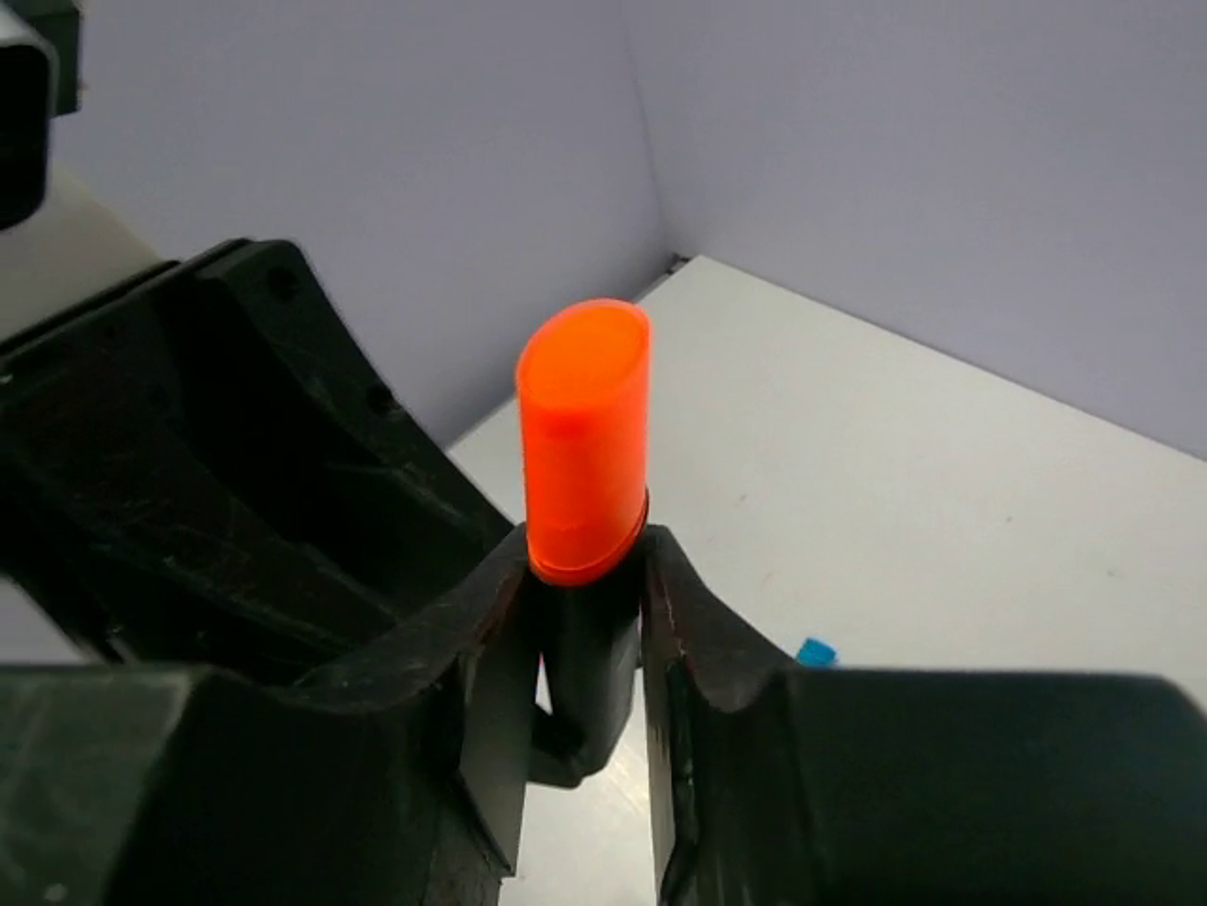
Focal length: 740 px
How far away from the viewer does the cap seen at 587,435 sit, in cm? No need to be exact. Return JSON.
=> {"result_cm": 11}
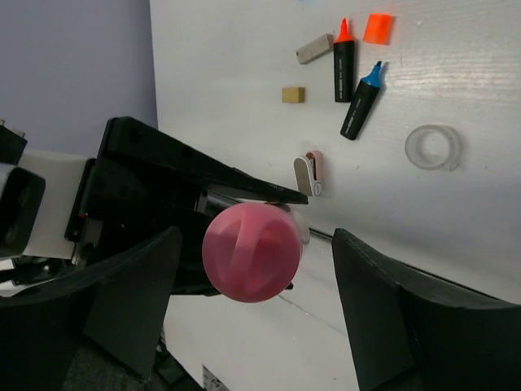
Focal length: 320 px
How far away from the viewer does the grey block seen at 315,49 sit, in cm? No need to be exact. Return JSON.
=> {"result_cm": 43}
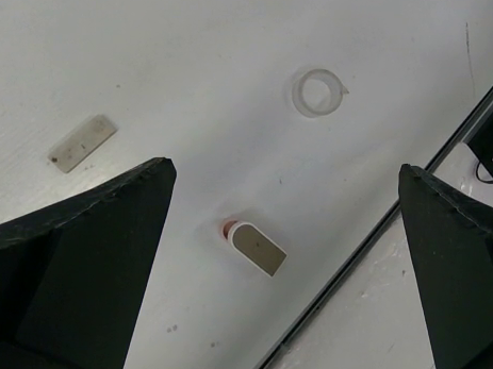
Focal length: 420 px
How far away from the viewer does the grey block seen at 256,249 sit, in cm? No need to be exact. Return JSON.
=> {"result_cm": 37}
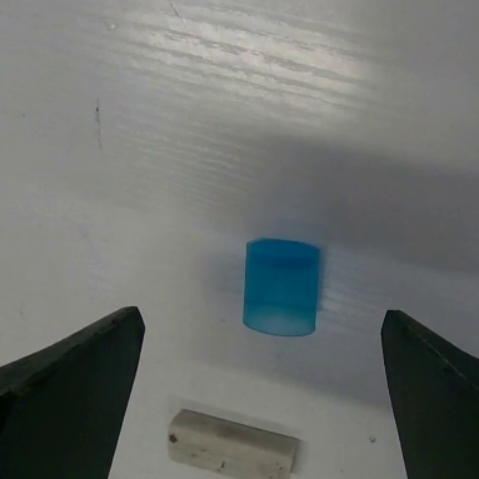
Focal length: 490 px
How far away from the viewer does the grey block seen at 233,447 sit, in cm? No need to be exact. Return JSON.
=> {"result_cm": 21}
